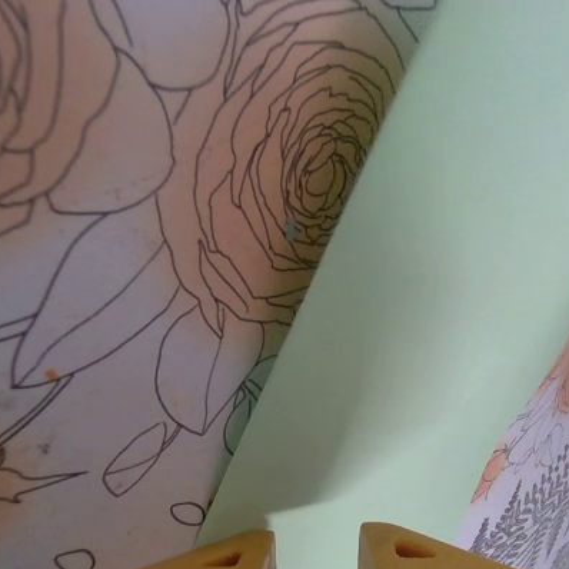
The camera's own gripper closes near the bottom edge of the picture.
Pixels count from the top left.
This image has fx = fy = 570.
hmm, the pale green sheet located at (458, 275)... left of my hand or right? Right
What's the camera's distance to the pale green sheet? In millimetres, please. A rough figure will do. 98 millimeters
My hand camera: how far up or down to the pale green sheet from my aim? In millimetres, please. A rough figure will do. 40 millimeters up
